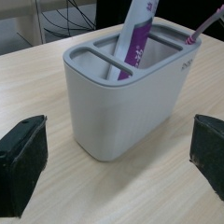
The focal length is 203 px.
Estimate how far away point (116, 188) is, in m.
0.211
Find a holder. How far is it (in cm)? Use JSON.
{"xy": [125, 98], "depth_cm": 16.6}
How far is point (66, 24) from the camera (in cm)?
203.6
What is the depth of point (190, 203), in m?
0.205
